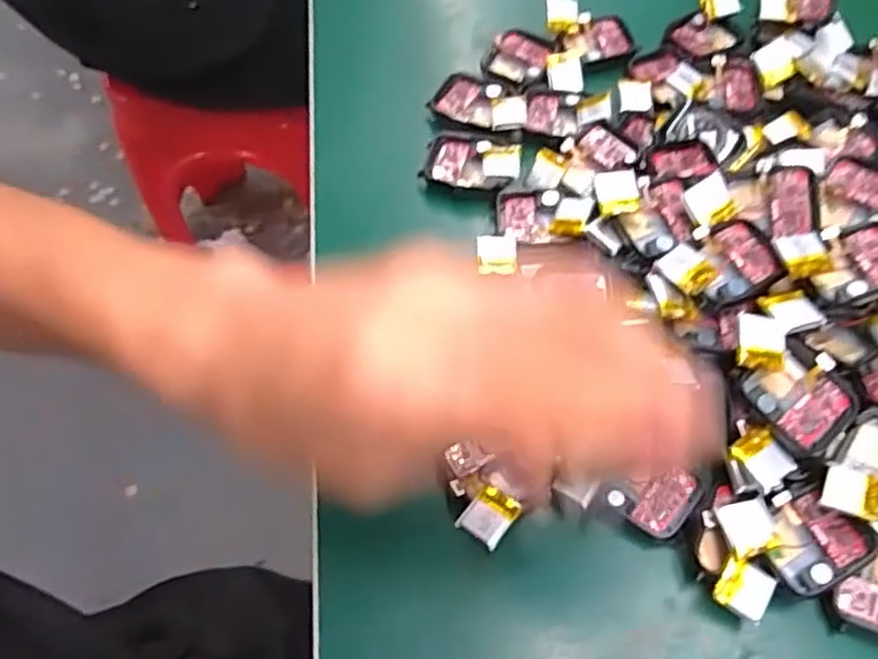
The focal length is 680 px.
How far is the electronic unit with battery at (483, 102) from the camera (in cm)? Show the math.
Edge pixels: (431, 98), (526, 120)
Physical span ≈ 5.5 cm
Apparent span = sqrt((526 - 431)^2 + (120 - 98)^2) = 98 px
Depth = focal length * physical span / apparent span = 680 * 5.5 / 98 = 38.2 cm
